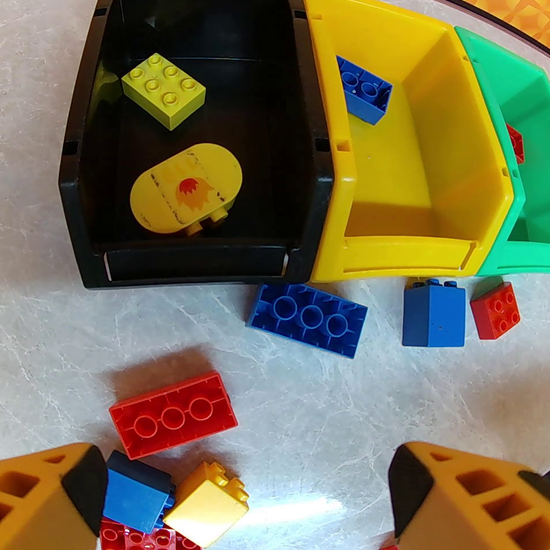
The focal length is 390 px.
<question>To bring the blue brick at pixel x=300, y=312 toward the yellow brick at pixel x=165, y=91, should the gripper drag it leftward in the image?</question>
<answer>Yes.</answer>
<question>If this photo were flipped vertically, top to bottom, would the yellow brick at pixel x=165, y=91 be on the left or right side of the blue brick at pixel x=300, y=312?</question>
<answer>Left.</answer>
